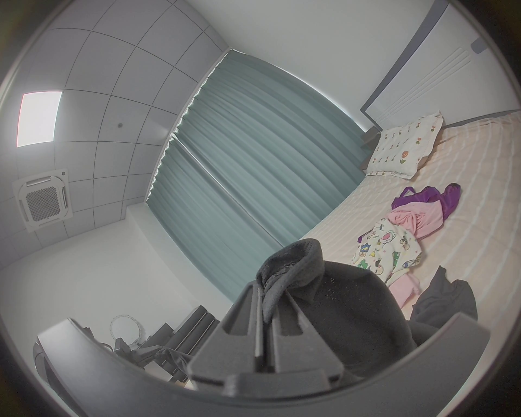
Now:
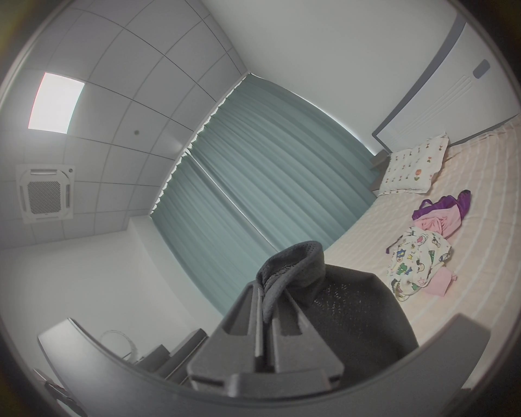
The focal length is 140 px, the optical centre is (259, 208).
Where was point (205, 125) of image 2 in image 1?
[189, 108]
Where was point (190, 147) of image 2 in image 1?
[176, 132]
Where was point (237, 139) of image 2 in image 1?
[221, 119]
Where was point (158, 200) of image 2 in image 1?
[151, 187]
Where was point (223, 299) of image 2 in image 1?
[220, 276]
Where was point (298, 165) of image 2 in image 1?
[283, 143]
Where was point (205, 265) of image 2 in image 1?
[201, 245]
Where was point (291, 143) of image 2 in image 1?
[276, 120]
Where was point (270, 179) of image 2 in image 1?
[255, 159]
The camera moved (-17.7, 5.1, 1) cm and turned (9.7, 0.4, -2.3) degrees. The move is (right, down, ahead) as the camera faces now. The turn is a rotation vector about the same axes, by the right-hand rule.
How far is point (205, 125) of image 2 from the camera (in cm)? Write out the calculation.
In image 1: (189, 108)
Lens distortion: too large to triangulate
Estimated depth ~ 203.6 cm
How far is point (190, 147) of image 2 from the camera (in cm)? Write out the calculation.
In image 1: (176, 132)
Lens distortion: too large to triangulate
Estimated depth ~ 214.3 cm
